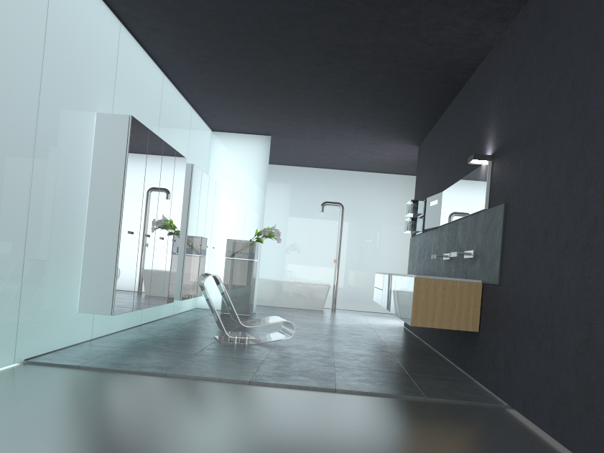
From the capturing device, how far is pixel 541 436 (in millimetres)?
4569

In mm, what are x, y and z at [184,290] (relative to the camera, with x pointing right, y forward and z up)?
(-1914, 10335, -1041)

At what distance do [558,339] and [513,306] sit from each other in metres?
1.15

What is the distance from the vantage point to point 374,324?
1303 centimetres

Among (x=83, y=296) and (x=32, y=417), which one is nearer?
(x=32, y=417)

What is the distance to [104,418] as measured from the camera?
408 centimetres

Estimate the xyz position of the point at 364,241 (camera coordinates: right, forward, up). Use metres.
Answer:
(1.69, 17.18, -0.41)

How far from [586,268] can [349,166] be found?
1279 cm

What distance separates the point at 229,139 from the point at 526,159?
28.6ft

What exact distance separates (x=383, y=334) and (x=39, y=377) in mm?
6899

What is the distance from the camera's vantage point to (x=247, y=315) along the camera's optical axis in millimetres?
12558

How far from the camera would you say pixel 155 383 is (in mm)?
5356

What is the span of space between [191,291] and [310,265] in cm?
665

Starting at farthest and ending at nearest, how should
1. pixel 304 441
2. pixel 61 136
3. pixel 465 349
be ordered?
1. pixel 465 349
2. pixel 61 136
3. pixel 304 441

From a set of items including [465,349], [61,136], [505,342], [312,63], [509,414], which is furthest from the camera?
[312,63]

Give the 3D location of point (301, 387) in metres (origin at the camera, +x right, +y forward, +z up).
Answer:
(-0.01, 5.67, -1.45)

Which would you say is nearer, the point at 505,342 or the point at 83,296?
the point at 505,342

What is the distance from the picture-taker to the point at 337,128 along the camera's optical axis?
12360 mm

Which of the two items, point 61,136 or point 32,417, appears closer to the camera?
point 32,417

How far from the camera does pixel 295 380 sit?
590cm

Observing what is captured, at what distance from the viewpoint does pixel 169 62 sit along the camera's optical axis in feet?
29.9

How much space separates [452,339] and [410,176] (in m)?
9.54

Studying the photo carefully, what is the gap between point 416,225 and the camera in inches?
462
